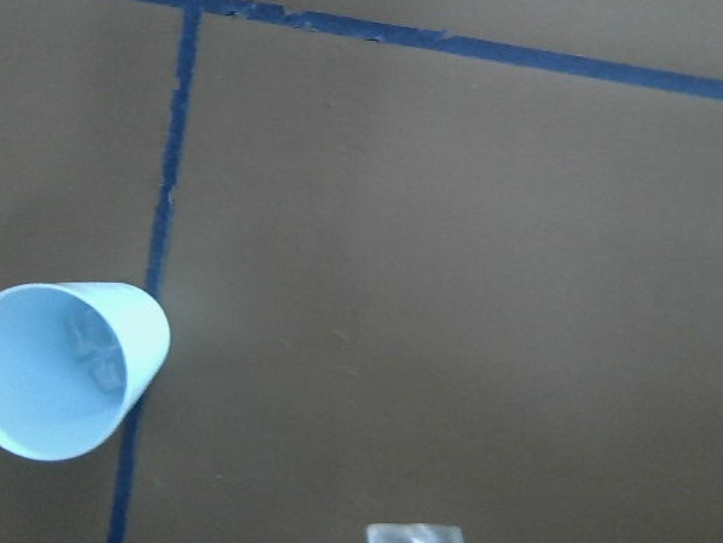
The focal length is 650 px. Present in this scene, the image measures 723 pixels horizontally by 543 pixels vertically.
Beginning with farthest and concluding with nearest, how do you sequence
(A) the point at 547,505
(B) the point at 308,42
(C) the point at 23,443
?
(A) the point at 547,505
(B) the point at 308,42
(C) the point at 23,443

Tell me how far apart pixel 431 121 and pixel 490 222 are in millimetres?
62

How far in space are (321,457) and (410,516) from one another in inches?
2.34

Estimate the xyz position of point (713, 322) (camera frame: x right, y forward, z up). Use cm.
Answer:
(18.8, 34.8, -2.7)

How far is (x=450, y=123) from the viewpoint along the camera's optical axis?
0.341 meters

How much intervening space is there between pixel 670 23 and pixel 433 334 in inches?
7.98

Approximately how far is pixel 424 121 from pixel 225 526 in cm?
24.9

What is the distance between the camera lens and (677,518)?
0.360 m

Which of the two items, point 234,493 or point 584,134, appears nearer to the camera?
point 584,134

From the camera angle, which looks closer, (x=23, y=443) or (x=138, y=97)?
(x=23, y=443)

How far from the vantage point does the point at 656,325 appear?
349mm

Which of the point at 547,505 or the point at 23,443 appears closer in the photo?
the point at 23,443

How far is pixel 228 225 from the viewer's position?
35.0 cm

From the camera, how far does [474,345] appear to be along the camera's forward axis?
354mm

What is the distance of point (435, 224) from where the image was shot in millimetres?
347

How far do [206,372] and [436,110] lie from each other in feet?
0.620

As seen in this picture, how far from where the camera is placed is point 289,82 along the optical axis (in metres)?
0.340

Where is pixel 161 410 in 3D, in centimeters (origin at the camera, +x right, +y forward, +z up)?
(-11.1, 36.3, -7.7)

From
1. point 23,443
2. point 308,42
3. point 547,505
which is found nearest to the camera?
point 23,443

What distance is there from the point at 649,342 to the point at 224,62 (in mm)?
271

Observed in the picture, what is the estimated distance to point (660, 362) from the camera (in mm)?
351

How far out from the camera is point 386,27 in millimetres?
336

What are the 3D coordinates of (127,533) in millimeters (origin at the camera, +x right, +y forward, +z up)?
(-132, 371, -148)
